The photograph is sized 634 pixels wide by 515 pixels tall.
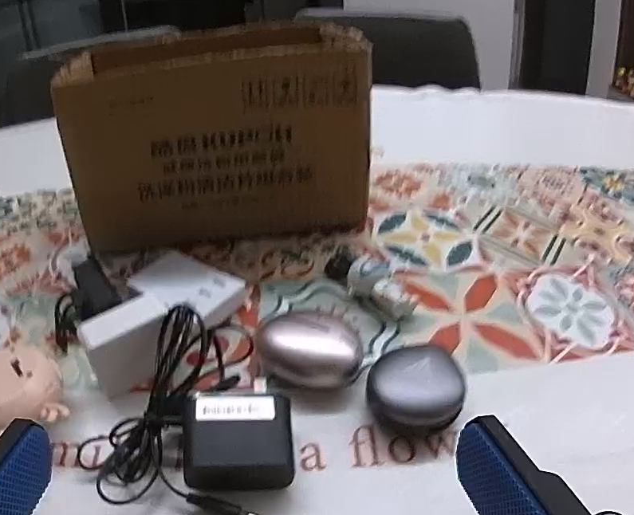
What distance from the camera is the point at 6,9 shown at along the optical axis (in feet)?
4.421

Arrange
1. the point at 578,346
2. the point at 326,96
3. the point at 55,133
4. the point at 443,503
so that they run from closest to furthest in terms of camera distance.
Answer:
the point at 443,503 → the point at 578,346 → the point at 326,96 → the point at 55,133

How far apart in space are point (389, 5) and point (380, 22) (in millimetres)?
646

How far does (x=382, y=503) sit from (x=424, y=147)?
0.439 m

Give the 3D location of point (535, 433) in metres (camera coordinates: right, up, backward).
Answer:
(0.125, -0.095, -0.243)

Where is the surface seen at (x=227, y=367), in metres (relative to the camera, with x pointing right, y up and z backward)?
(-0.053, -0.066, -0.287)

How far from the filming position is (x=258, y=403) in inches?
8.98

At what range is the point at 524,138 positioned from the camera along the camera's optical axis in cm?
60.1

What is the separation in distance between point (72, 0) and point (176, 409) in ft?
5.536

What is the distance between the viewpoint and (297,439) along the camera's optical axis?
0.245m

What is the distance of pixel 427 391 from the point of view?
240mm

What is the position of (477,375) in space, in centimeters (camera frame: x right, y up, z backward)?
(9.8, -6.9, -28.1)

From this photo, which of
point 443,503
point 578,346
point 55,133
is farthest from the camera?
point 55,133

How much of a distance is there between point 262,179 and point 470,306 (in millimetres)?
178

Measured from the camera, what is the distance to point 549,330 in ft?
1.019

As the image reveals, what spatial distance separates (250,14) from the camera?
1619 millimetres

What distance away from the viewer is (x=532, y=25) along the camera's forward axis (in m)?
3.205

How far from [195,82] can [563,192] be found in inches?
15.20

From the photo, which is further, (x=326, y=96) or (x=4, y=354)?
(x=326, y=96)

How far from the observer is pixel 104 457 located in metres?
0.230

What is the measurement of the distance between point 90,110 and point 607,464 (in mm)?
393

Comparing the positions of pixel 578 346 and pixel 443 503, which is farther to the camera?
pixel 578 346

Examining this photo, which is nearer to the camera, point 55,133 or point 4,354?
point 4,354
